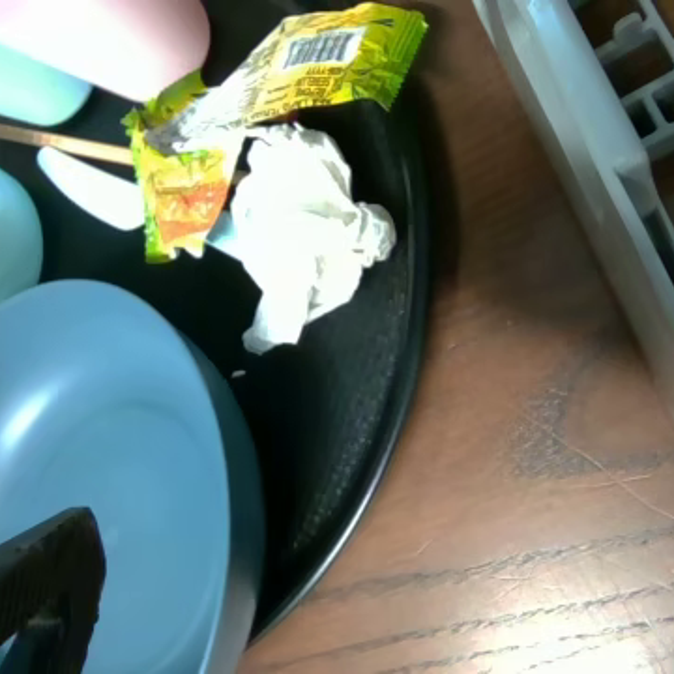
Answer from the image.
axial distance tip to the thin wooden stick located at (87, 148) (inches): 9
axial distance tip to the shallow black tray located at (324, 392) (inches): 5
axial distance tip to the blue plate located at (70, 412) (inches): 6
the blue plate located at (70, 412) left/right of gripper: left
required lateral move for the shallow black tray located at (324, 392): left
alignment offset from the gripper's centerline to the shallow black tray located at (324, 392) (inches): left 1 and down 2
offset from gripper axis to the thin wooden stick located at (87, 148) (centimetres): left 16 and up 3
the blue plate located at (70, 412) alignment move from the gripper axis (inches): left 6 and down 3
